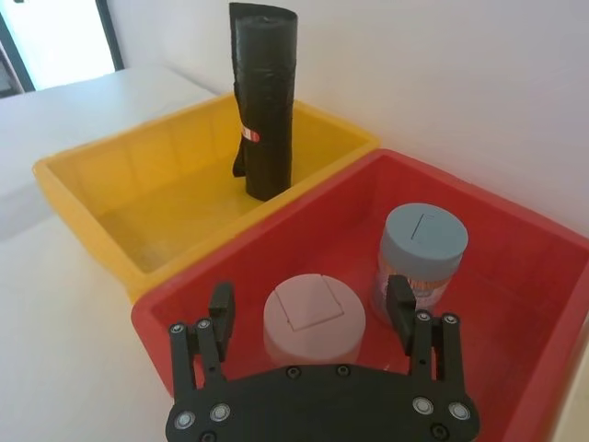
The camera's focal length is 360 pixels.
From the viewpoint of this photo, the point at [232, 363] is 9 inches away.
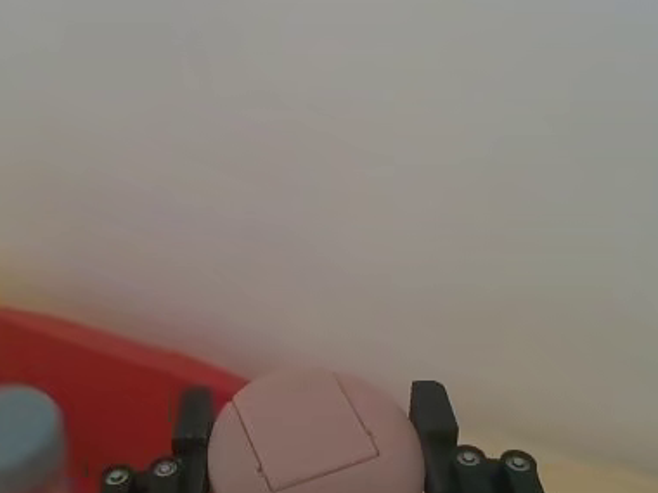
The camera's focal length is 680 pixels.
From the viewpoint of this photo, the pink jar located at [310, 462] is 6 inches away.
